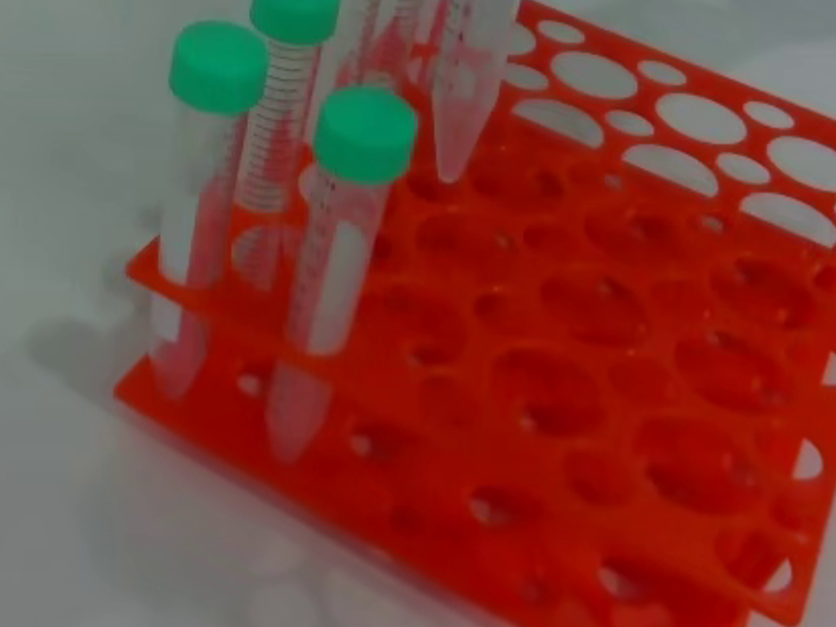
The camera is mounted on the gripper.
<question>Coming at the green cap at 366,136 from the side opposite the test tube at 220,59: is that the left or right in the camera image?</question>
<answer>Right.</answer>
<question>A guess about which side of the test tube the green cap at 366,136 is on turned out incorrect. Which side was guessed, right or left?</question>
<answer>Left.</answer>
